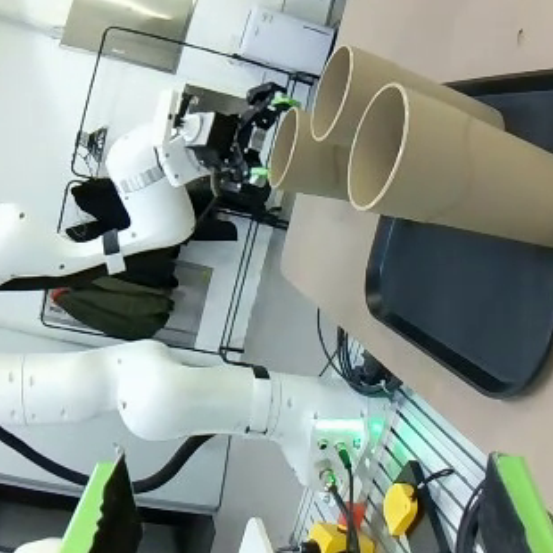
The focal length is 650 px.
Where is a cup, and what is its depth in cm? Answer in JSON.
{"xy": [429, 163], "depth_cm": 38.2}
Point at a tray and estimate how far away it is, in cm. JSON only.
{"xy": [480, 302], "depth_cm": 54.3}
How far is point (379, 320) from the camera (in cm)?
69.5
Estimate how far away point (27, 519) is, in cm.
468.9
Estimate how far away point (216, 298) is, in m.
4.386
